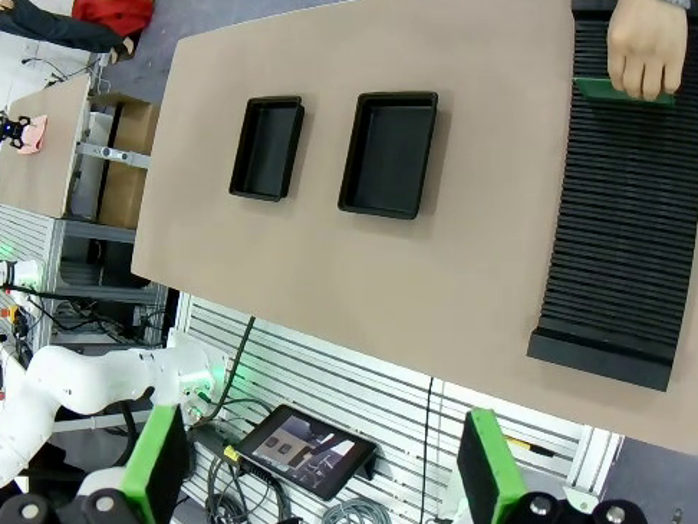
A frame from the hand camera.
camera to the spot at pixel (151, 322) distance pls Around 232 centimetres.
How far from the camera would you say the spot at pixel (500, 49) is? Around 68 centimetres.
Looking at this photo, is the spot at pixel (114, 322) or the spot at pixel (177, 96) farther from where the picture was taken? The spot at pixel (114, 322).
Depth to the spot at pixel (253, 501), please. Around 106 centimetres.
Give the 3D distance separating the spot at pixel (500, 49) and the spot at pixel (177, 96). Around 77 centimetres.
